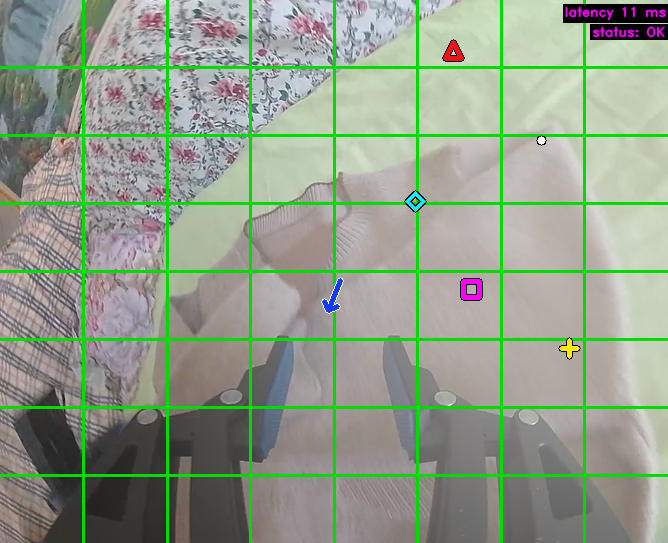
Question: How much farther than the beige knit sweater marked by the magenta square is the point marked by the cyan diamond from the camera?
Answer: Approximately 6.5 centimetres.

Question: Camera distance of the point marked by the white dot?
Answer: Its depth is about 12.8 centimetres.

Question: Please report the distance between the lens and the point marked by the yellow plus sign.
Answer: Approximately 8.9 centimetres.

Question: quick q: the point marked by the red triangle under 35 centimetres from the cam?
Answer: yes

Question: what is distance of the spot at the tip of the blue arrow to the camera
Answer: I'd say 22.7 centimetres.

